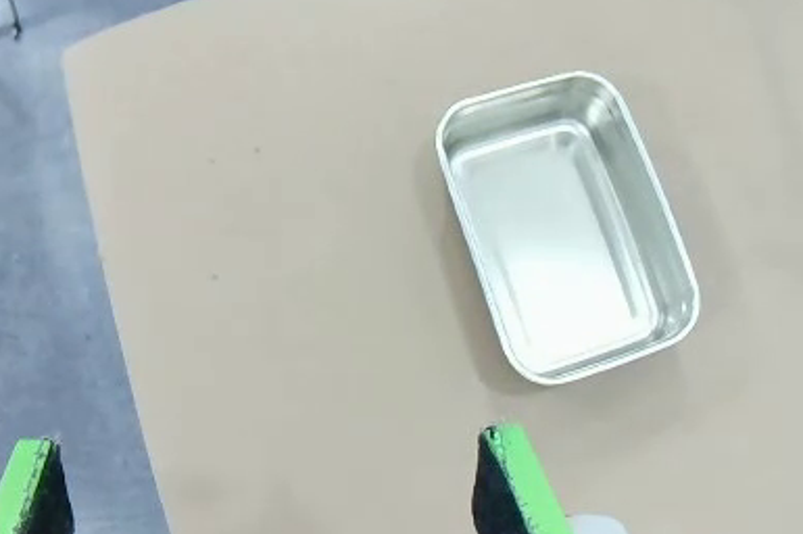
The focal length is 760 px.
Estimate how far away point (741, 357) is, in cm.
45.9
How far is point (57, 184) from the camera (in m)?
1.508
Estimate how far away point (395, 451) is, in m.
0.471
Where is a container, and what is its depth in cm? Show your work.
Pixel: (587, 276)
Opposite edges: (522, 86), (614, 363)
Apparent size = √((614 - 522)² + (363 - 86)²) = 292 px
True size ≈ 19.1 cm
Depth = focal length · true size / apparent size = 760 · 19.1 / 292 = 49.7 cm
